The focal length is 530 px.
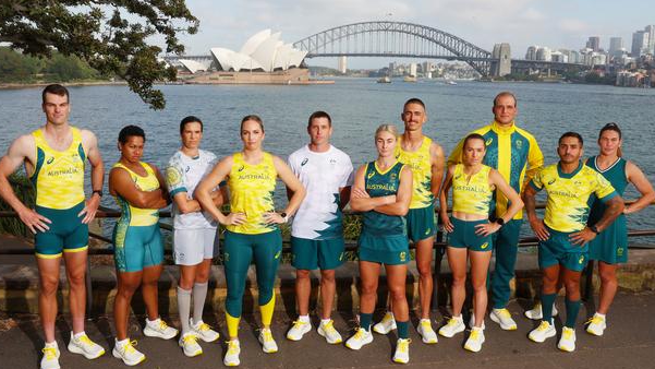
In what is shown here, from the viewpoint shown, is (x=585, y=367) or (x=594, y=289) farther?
(x=594, y=289)

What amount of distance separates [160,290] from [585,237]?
3.37m

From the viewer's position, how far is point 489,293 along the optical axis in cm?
461

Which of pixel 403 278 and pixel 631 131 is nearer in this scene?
pixel 403 278

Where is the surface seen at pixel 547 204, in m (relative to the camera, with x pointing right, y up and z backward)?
(1.75, -0.16, -4.20)

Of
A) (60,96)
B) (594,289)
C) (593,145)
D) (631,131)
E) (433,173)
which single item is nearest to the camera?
(60,96)

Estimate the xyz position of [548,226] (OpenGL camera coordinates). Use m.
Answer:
(1.72, -0.33, -4.10)

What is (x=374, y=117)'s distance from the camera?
5288cm

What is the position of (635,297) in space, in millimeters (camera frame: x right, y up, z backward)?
(2801, -1024, -4807)

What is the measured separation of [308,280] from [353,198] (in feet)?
2.47

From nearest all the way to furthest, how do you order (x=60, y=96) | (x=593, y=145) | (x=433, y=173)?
(x=60, y=96) < (x=433, y=173) < (x=593, y=145)

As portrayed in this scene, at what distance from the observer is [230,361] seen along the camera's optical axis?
141 inches

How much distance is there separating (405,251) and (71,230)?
2333mm

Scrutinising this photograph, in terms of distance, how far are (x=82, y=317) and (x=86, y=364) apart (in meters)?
0.35

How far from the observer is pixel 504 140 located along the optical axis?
4.38 meters

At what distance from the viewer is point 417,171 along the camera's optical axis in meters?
4.04

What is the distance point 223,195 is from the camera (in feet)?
12.7

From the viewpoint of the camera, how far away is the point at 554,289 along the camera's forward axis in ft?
13.6

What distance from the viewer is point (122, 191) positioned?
3.55 metres

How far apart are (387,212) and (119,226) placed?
1.87 m

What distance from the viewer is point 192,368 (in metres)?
3.53

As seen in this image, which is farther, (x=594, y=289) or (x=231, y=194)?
(x=594, y=289)

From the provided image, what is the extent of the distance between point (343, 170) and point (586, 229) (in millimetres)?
1890
